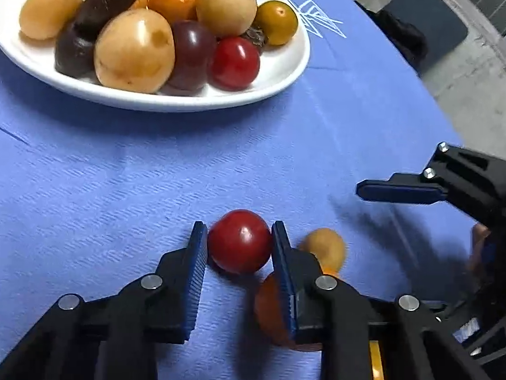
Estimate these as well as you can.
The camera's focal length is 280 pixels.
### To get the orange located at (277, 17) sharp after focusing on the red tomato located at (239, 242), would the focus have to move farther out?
yes

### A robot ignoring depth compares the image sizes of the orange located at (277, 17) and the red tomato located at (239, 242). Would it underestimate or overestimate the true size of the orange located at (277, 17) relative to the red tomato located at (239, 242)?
underestimate

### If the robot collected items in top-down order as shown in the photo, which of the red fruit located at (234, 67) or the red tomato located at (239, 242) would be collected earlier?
the red fruit

